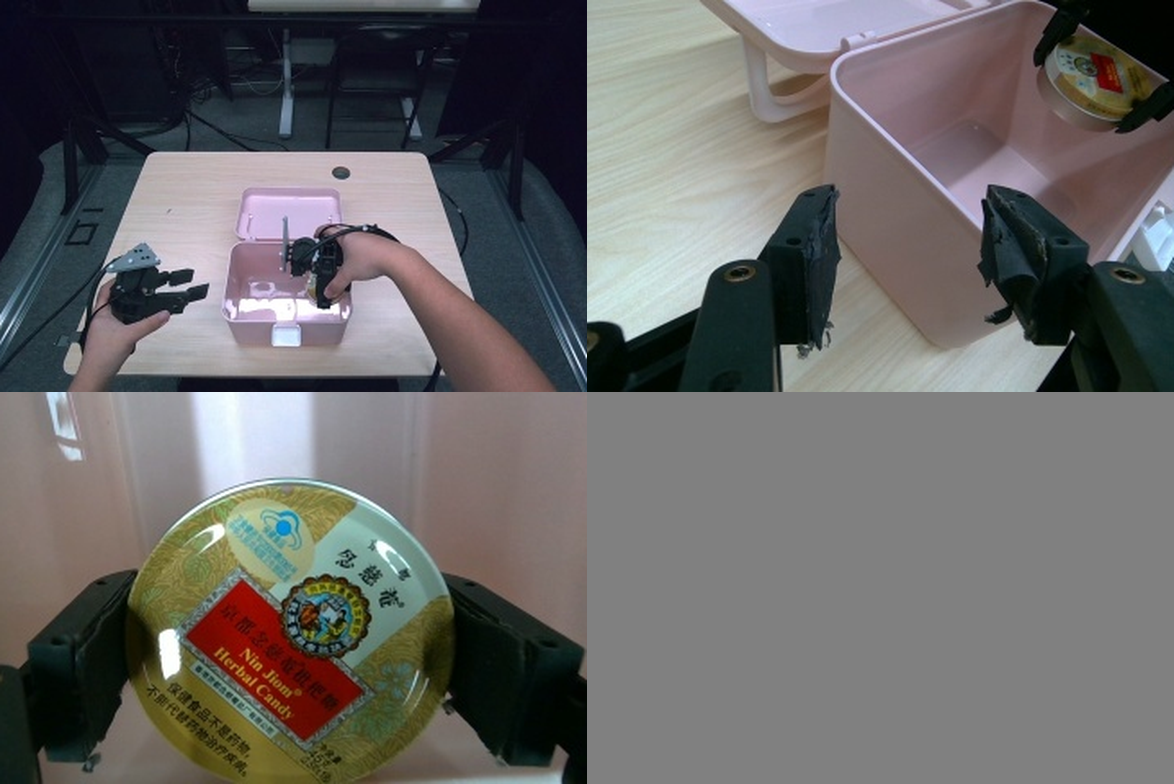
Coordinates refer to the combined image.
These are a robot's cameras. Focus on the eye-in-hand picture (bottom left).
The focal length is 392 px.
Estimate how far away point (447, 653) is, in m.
0.076
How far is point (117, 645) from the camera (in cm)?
7.5
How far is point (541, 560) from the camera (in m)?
0.209
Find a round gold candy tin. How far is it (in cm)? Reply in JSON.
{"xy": [291, 623], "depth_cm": 7.5}
